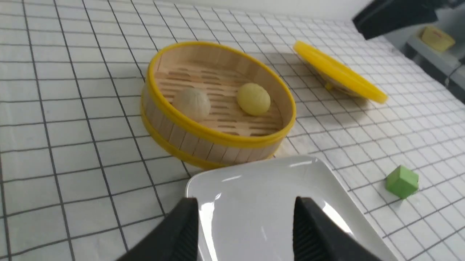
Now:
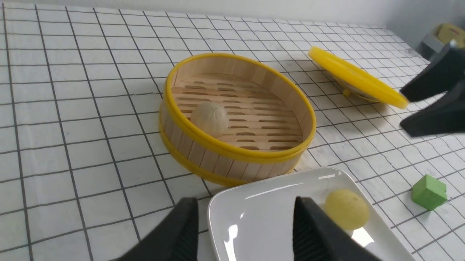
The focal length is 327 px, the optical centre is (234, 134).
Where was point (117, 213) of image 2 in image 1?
[95, 190]
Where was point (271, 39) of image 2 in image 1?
[258, 32]
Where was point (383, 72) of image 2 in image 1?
[366, 69]
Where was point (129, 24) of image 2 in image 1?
[115, 10]
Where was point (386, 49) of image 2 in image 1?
[370, 48]
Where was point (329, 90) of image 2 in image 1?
[312, 83]
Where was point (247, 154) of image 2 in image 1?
[227, 138]
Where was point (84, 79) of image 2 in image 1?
[67, 60]
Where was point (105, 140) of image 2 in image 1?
[86, 120]
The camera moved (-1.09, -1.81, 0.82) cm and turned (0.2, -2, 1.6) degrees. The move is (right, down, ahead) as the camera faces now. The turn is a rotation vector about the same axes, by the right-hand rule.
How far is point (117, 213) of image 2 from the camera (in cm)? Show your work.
Match in image 1: (95, 190)
Lens distortion: small
With the camera's turn undone = (95, 190) rotated by (-0.2, 2, -1.6) degrees = (110, 194)
Shift in y = 194 - 213 = -19 px
Pixels from centre = 194 - 134 = 60 px
Depth = (focal length * move down - pixels from centre * move ahead) / shift = (327 * (-1.81) - 60 * 0.82) / (-19) = (-591.87 - 49.2) / (-19) = -641.07 / (-19) = 33.7 cm
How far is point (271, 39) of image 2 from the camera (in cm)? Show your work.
Match in image 1: (258, 32)
Lens distortion: small
With the camera's turn undone = (258, 32) rotated by (-0.2, 2, -1.6) degrees = (267, 32)
Shift in y = 32 - 39 = -7 px, too small to triangulate
Estimated depth ≈ 74.1 cm
